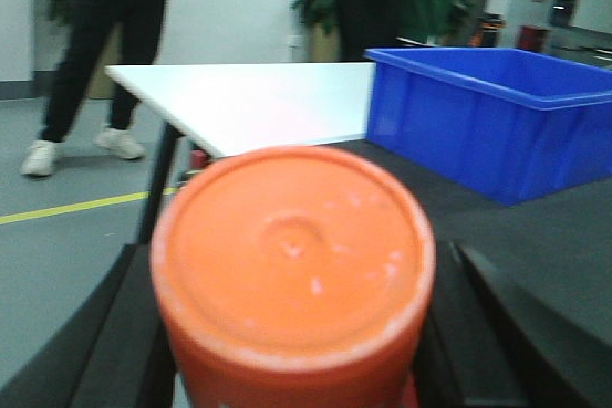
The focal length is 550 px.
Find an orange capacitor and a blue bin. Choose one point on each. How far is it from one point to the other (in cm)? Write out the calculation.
Orange capacitor: pixel (293, 265), depth ~ 8.6 cm
Blue bin: pixel (508, 114), depth ~ 82.7 cm
Offset in the image plane ~ 34.0 cm
Depth offset = 82.7 - 8.6 = 74.1 cm
Straight-line distance = sqrt(offset in the image plane**2 + depth offset**2) = sqrt(34.0**2 + 74.1**2) = 81.5 cm
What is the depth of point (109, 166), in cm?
273.0
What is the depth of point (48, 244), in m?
2.02
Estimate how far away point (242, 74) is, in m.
1.46
